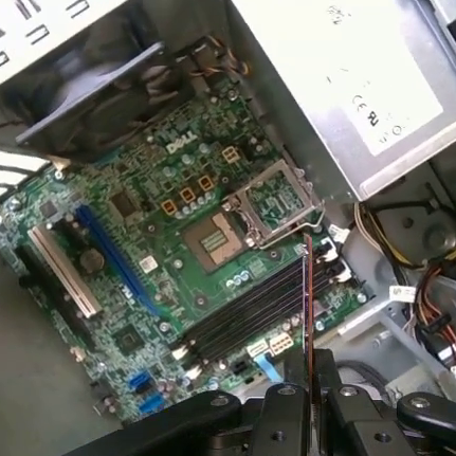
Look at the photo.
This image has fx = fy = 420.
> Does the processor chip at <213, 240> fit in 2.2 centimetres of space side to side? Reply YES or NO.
NO.
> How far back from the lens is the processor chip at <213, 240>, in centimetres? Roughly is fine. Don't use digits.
Thirty-six centimetres.
